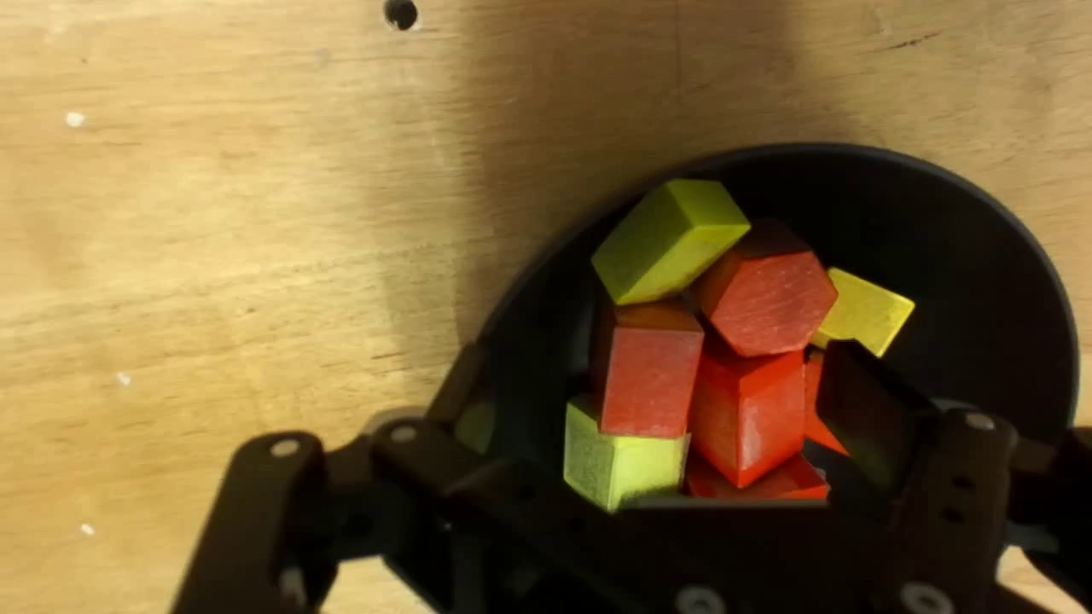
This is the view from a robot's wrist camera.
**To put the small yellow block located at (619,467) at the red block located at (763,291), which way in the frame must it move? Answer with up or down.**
up

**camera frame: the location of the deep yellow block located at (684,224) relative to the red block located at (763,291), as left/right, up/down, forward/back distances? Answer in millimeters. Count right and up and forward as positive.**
(-27, 17, -18)

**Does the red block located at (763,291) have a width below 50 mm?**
Yes

